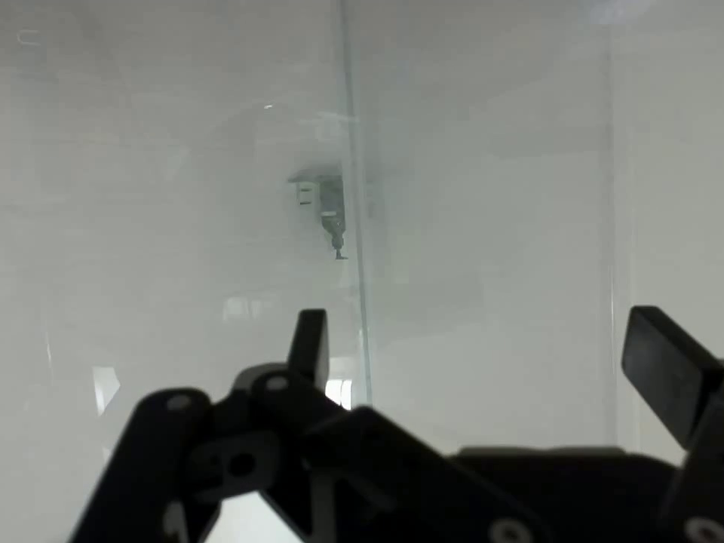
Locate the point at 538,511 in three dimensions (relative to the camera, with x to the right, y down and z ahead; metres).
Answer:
(0.027, 0.036, 0.083)

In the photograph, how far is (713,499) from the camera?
7.3 cm

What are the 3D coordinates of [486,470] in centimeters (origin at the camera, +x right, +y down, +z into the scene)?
(2.1, 3.3, 9.2)

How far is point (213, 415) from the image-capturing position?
11.3 cm

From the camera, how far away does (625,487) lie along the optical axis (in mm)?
87

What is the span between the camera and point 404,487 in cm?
8.0

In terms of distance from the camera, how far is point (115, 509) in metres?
0.083

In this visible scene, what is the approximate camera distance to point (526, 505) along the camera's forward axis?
84mm

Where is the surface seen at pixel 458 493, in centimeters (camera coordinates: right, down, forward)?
(1.3, 3.1, 7.6)

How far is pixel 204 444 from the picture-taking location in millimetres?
109

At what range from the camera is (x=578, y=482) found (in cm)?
8.8

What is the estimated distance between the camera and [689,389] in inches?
5.00
